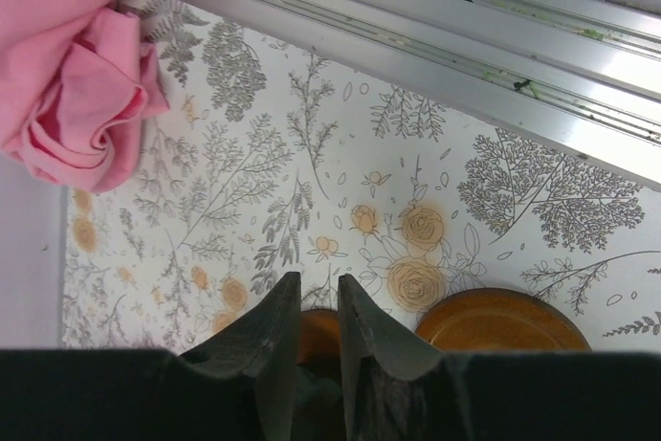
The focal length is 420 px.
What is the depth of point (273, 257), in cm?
32.5
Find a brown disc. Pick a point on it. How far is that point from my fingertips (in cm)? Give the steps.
Where the fingertips would meet: pixel (318, 284), depth ≈ 14.9 cm
Brown disc: pixel (490, 319), depth ≈ 24.7 cm
Ahead = object depth − fingertip depth = 24.7 − 14.9 = 9.8 cm
Right of the fingertips ≈ 10.2 cm
Down from the fingertips ≈ 3.4 cm
Straight-line distance = √(ahead² + right² + down²) = √(9.8² + 10.2² + 3.4²) = 14.5 cm
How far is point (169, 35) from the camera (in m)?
0.313
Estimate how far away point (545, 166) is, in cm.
22.0
